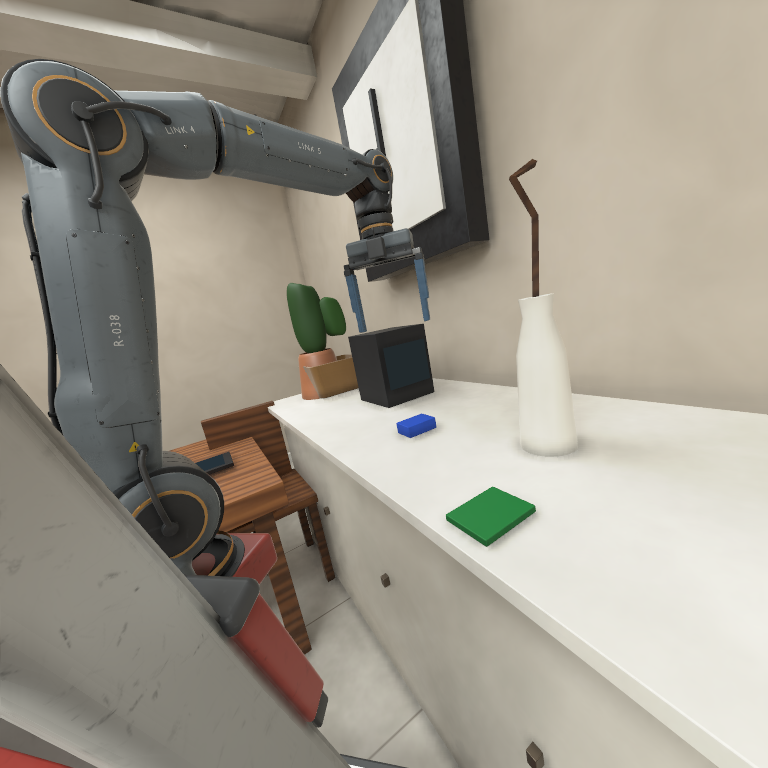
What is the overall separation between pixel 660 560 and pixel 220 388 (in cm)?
308.1

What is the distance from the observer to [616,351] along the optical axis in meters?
1.01

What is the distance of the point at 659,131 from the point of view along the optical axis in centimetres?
80.3

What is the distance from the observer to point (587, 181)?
0.96 metres

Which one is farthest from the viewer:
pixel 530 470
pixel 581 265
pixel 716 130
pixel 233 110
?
pixel 581 265

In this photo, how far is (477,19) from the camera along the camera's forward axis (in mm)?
1109

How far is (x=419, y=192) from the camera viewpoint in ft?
4.40

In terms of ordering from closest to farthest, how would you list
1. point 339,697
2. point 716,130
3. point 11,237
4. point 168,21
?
point 716,130, point 339,697, point 168,21, point 11,237

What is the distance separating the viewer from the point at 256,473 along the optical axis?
4.038ft

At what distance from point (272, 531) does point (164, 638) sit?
43.58 inches

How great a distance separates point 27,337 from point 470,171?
119.47 inches

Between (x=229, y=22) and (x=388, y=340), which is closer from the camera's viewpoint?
(x=388, y=340)

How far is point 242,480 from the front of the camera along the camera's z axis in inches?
46.93

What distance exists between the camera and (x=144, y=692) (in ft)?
0.55

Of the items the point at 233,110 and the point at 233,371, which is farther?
the point at 233,371

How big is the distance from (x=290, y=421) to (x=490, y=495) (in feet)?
3.25

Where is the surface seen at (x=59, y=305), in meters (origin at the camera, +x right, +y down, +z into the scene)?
(-0.324, -0.078, 0.321)

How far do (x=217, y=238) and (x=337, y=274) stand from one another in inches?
45.68

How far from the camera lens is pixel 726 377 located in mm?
817

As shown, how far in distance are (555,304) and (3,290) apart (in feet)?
11.00

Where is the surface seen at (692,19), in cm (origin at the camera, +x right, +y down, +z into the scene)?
(68.3, -80.7, 71.3)

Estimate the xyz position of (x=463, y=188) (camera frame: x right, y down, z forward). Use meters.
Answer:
(0.289, -0.712, 1.172)

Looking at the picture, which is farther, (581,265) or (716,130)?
(581,265)
